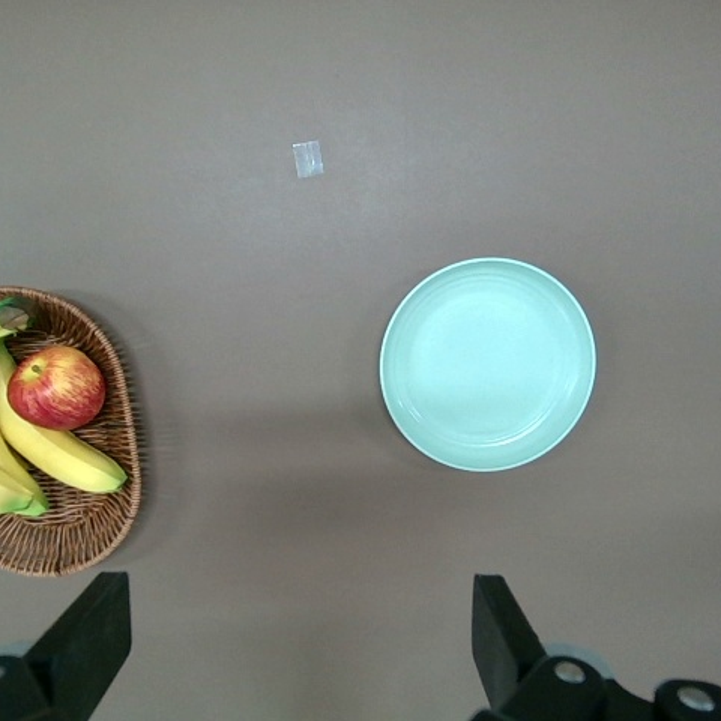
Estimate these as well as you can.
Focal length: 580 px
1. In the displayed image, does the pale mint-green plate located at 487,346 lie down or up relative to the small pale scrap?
Down
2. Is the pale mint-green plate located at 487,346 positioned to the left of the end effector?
No
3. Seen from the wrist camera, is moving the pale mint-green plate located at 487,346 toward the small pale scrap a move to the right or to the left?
Left
